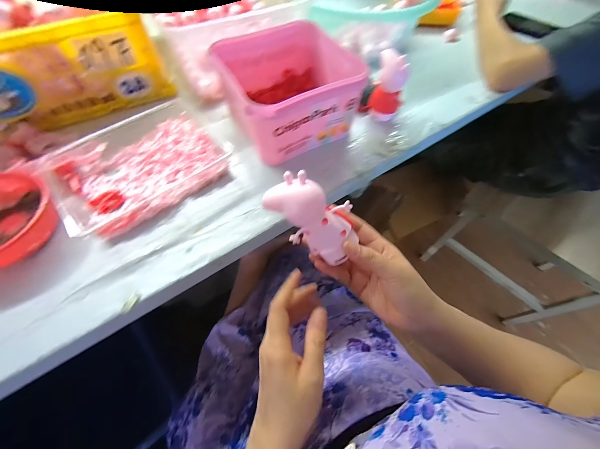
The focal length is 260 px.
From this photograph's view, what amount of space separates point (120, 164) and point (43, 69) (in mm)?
192

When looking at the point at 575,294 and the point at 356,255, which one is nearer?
the point at 356,255

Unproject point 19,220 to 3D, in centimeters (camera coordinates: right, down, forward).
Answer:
(-39.7, -0.6, 36.6)

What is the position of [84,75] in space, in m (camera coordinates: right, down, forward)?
(-0.366, -0.253, 0.440)

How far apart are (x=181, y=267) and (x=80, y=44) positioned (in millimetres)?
391

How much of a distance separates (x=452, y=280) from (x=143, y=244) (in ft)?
3.764

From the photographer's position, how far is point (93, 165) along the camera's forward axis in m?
0.413

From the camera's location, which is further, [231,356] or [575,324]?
[575,324]

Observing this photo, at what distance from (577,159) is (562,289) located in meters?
0.656

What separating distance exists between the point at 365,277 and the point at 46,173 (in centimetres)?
44.1

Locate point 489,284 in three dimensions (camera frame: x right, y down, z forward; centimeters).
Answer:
(75.5, 24.0, 103.0)

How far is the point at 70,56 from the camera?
16.12 inches

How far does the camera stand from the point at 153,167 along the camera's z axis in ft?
1.331

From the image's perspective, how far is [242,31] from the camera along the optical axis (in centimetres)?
58.9

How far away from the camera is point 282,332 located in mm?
251

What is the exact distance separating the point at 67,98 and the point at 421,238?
1.237 metres

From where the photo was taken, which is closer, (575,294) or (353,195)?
(353,195)

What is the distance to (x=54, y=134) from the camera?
43.8 cm

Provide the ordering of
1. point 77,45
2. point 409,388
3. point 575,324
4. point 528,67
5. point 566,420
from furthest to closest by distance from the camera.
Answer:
1. point 575,324
2. point 528,67
3. point 77,45
4. point 409,388
5. point 566,420

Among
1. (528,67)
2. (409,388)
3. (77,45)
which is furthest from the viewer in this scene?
(528,67)

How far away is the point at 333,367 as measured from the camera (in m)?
0.369

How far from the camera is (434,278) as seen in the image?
110.6cm

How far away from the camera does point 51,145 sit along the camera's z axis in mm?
428
